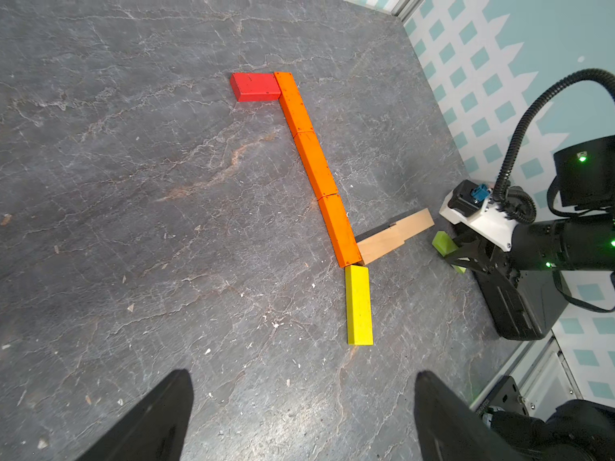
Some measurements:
What advance is still needed to bring the fingertips level with the small yellow wooden block at pixel (x=357, y=273)?

approximately 0.222 metres

Are my finger tips less than 1 metre off from the green block at pixel (x=443, y=242)? Return a boolean.

true

Where does the small yellow wooden block at pixel (x=357, y=273) sit laterally compared with the fingertips?

right 0.073 metres

